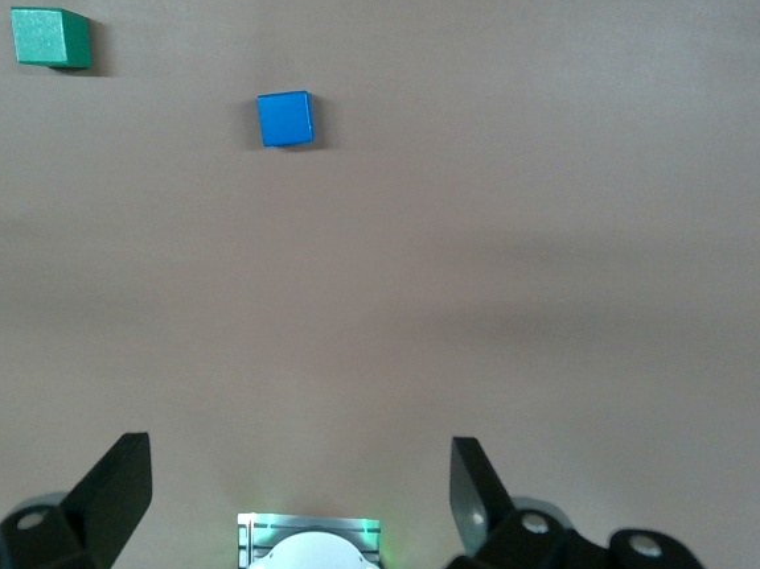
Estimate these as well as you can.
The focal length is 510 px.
Determine the physical width of the blue block at <286, 114>. Use inches. No need to be exact. Format: JSON
Answer:
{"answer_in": 2}
Depth to the blue block at <286, 114>, please. Use inches. No need to be exact. Format: JSON
Answer:
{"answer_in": 20}
